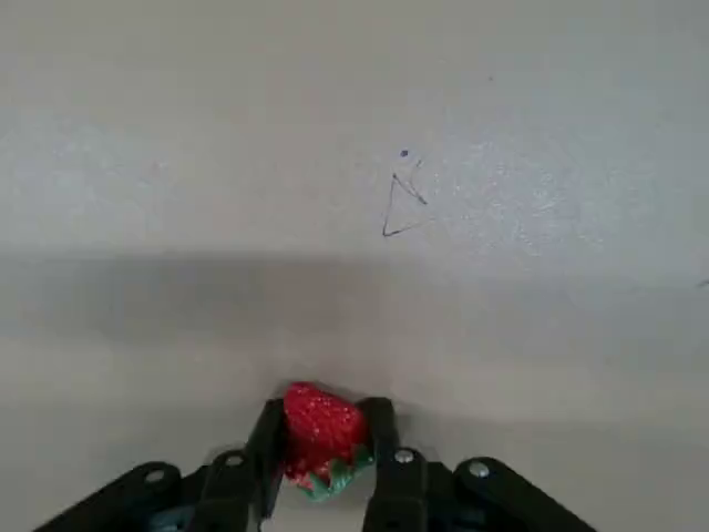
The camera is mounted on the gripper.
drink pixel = no drink in view
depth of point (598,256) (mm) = 150
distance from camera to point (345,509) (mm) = 155
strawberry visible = true
